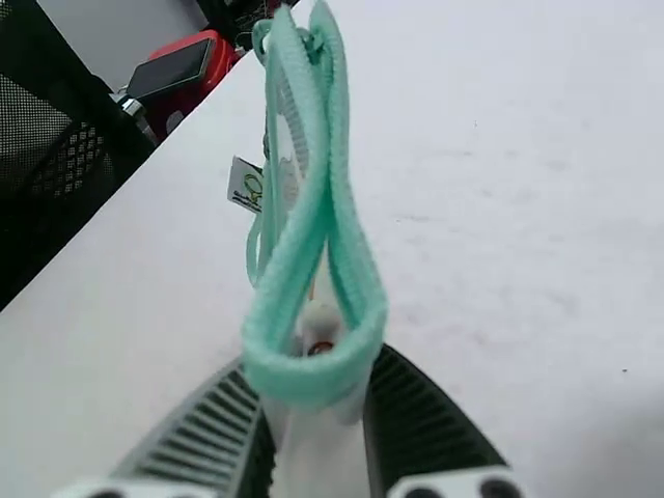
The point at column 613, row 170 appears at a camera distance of 10in.
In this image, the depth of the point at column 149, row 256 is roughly 14in.
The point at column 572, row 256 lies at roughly 9in from the camera.
